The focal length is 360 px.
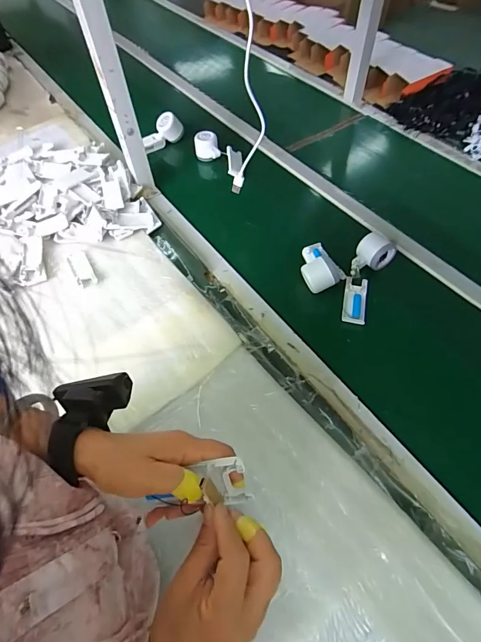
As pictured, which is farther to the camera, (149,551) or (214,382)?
(214,382)

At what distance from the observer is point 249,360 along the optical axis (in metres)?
0.610

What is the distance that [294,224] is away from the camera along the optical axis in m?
0.800

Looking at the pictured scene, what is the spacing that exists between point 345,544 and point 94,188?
836mm

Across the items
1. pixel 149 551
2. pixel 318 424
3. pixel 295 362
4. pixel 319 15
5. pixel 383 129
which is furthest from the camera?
pixel 319 15

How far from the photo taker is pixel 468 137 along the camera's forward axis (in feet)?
3.138

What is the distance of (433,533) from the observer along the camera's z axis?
0.460 metres

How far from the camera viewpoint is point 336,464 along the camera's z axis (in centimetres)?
50.9

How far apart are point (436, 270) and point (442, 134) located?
51.4cm

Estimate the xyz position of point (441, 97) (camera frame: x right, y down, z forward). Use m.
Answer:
(0.583, -0.651, 1.046)

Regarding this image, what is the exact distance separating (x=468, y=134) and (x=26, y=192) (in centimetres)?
112.4

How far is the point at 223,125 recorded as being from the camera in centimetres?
105.6

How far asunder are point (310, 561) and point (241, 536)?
0.229 m

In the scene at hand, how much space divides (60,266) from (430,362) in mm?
721

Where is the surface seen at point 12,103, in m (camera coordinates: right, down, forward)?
(-0.704, -0.670, 1.111)

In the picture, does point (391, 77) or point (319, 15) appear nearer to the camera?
point (391, 77)

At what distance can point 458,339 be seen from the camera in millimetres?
605

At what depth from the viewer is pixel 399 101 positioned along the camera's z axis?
105.0cm

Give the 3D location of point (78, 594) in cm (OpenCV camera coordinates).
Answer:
(-10.8, 18.2, 24.0)

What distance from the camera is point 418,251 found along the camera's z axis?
72.9cm

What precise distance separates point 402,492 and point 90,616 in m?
0.409

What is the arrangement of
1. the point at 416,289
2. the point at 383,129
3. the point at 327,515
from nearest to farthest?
the point at 327,515, the point at 416,289, the point at 383,129

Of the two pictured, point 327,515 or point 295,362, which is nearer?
point 327,515
